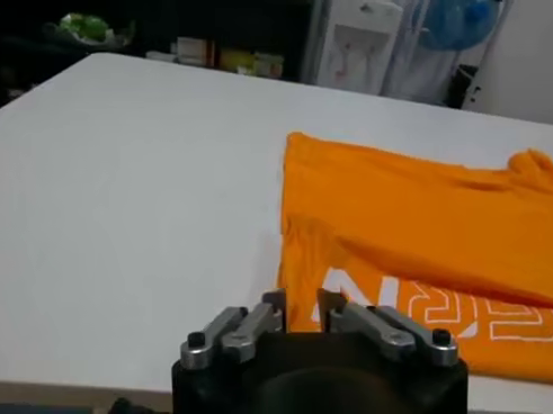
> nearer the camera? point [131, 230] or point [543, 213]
point [131, 230]
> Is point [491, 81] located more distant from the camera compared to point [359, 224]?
yes
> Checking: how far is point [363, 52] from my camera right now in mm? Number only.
1578
